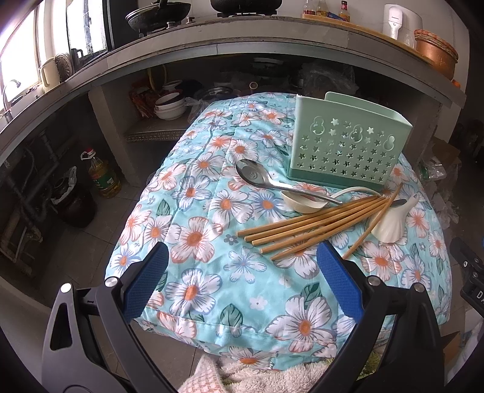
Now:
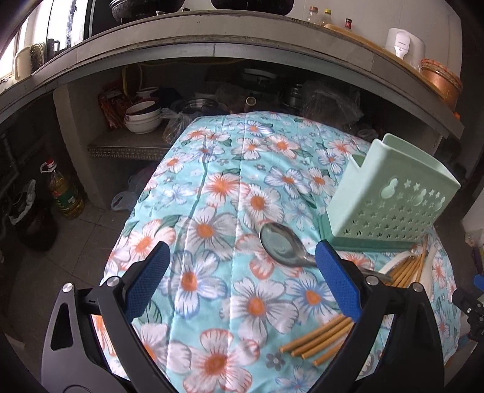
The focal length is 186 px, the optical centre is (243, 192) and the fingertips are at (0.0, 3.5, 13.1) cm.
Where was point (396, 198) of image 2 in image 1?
[330, 134]
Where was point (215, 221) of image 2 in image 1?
[211, 159]
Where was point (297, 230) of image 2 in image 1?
[266, 166]
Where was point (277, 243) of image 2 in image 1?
[248, 171]
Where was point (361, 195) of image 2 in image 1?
[297, 133]
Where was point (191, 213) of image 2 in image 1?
[197, 157]
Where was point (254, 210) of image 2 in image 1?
[236, 153]
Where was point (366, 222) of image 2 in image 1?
[313, 156]
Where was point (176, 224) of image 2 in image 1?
[187, 162]
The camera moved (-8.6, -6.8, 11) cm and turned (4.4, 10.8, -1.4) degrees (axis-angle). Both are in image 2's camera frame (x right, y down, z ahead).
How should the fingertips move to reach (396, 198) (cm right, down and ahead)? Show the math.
In image 1: (330, 134)
Lens distortion: too large to triangulate
Estimated depth ≈ 15.2 cm
Right of the camera ≈ 16.8 cm
Down from the camera ≈ 0.7 cm
Offset = (right, down, depth) − fingertips = (16.8, 0.7, 15.2) − (0.0, 3.5, 13.1) = (16.8, -2.8, 2.1) cm
Between the fingers? no
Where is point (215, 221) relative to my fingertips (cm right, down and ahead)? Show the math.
In image 1: (211, 159)
Lens distortion: small
Without the rotation = (211, 159) rotated by (-4.4, -10.8, 1.4) degrees = (174, 171)
Shift in y = 171 − 221 = -50 px
Pixels from centre = 171 − 192 = -21 px
Depth = (focal length × move down − pixels from centre × move ahead) ÷ shift = (186 × (-6.8) − (-21) × 11) ÷ (-50) = (-1264.8 − (-231)) ÷ (-50) = -1033.8 ÷ (-50) = 20.7 cm
Right of the camera = (x − centre x) × depth ÷ focal length = (215 − 243) × 20.7 ÷ 186 = -3.1 cm
Down from the camera = (y − centre y) × depth ÷ focal length = (221 − 192) × 20.7 ÷ 186 = 3.2 cm
Offset = (right, down, depth) − fingertips = (-3.1, 3.2, 20.7) − (0.0, 3.5, 13.1) = (-3.1, -0.3, 7.6) cm
Between the fingers? no
